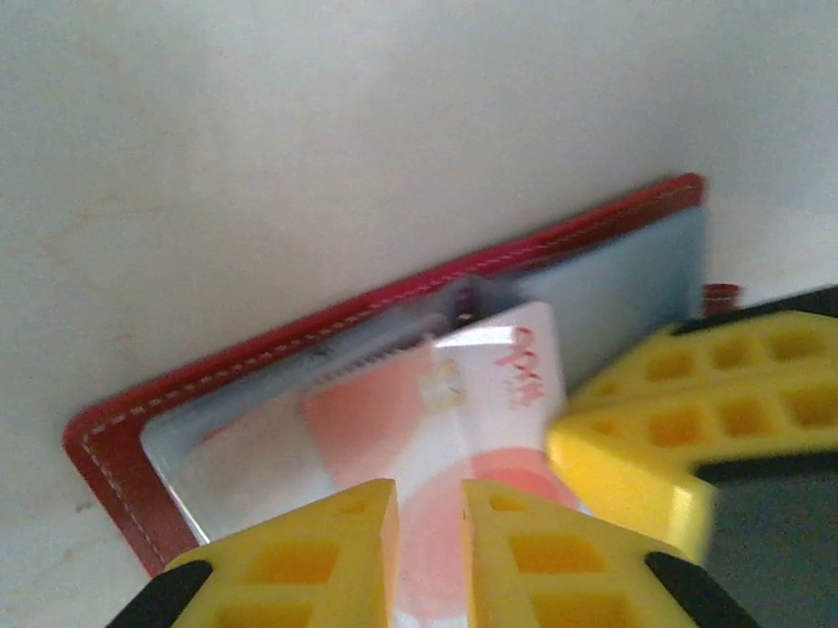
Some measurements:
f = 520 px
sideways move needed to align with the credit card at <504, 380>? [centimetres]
Right 1.7 cm
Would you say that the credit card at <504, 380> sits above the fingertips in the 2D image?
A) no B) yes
B
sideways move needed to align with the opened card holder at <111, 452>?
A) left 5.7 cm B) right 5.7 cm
A
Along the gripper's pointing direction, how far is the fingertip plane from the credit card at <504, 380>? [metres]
0.027 m
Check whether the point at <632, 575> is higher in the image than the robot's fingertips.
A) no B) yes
A
